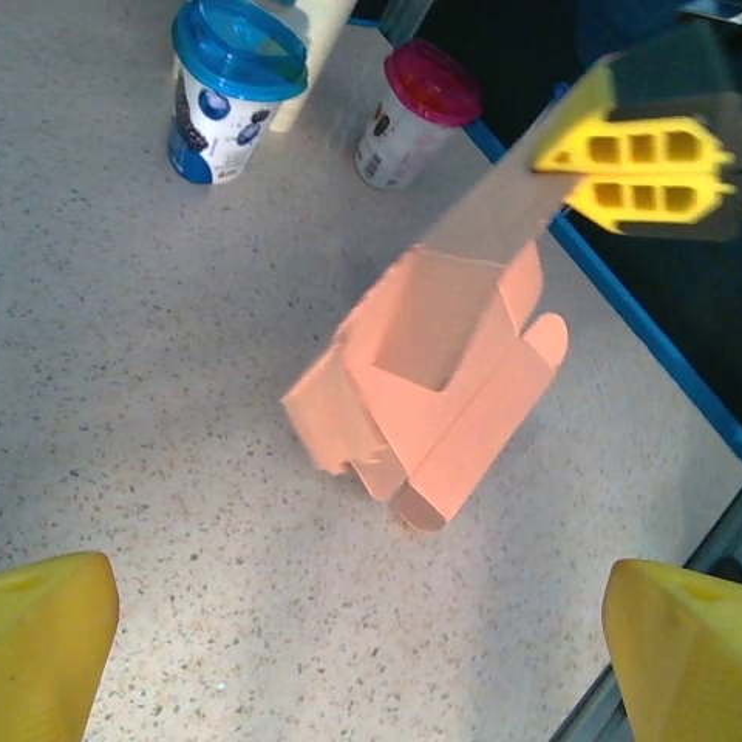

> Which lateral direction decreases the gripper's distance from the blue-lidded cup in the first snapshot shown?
left
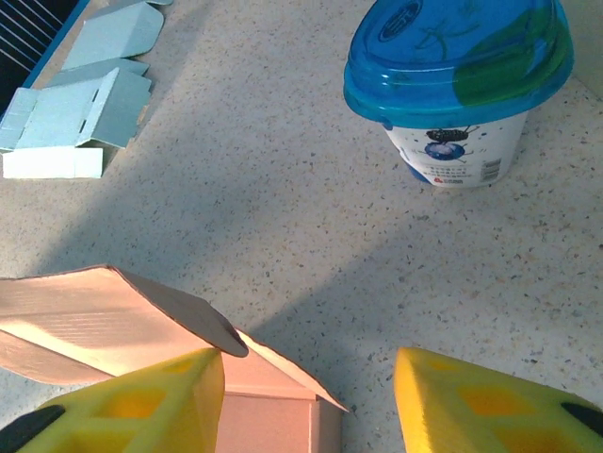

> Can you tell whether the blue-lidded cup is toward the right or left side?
right
